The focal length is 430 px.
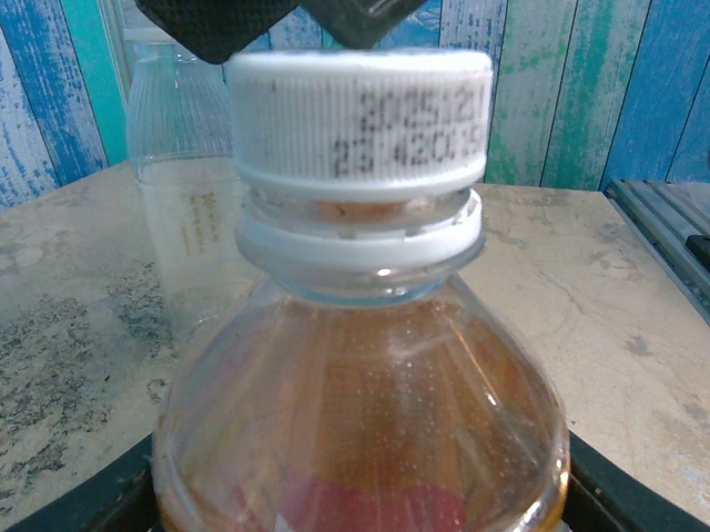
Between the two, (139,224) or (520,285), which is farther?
(139,224)

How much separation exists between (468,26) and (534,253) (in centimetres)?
33.3

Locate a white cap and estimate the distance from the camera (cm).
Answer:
[361,111], 3.9 cm

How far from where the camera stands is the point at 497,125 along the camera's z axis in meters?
0.610

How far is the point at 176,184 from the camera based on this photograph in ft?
0.708

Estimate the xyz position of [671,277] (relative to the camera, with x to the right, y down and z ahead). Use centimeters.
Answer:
(27.6, 1.0, 37.6)

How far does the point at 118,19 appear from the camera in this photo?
63.8cm

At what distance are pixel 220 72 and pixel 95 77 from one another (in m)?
0.549

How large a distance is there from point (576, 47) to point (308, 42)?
0.355 m

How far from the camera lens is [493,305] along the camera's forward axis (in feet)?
1.096

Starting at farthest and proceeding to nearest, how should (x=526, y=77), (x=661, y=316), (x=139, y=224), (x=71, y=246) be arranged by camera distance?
(x=526, y=77), (x=139, y=224), (x=71, y=246), (x=661, y=316)

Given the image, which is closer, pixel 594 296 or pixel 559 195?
pixel 594 296

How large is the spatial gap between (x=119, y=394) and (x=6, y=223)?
350 millimetres

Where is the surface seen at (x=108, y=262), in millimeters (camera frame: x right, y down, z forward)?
(-229, -4, 395)

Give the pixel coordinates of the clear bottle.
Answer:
(183, 188)

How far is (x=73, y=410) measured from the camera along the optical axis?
0.794 feet

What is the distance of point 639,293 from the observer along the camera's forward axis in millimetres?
350

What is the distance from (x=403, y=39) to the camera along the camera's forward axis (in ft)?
1.902

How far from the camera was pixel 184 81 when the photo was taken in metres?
0.205
